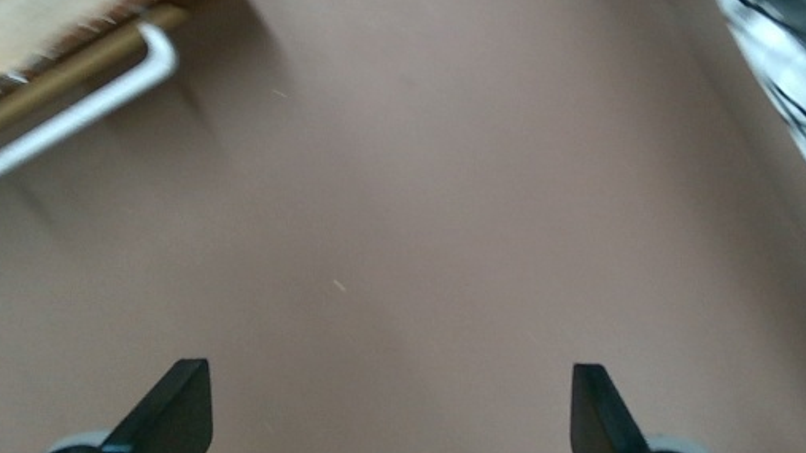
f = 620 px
In the plane at right angles to the fingers, the tool must move to align with the white handle at (156, 65) by 183 millimeters to the left and 91 millimeters up.
Moving straight along its axis, the tool tip reaches the level of the white handle at (156, 65) after 277 millimeters.
